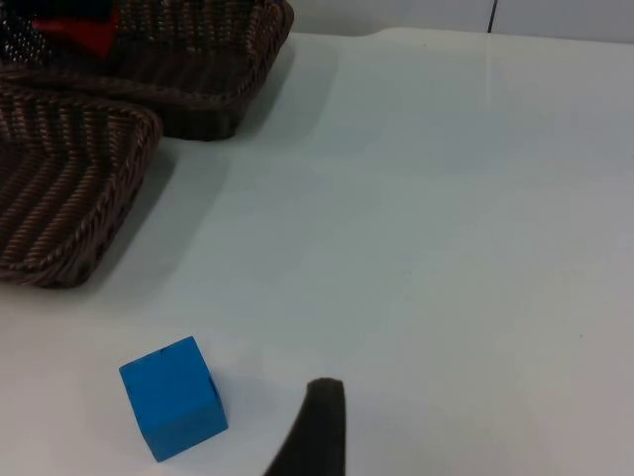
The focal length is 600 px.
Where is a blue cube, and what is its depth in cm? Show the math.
Position in the image: (173, 398)
Opposite edges: (153, 352), (194, 444)
Size in pixels = √((194 − 153)² + (444 − 352)²) = 101 px
Real size ≈ 6.5 cm
Distance from the camera = focal length × real size / size in pixels = 600 × 6.5 / 101 = 38.6 cm
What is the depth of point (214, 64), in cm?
64.8
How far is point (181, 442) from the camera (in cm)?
38.7
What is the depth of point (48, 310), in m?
0.47
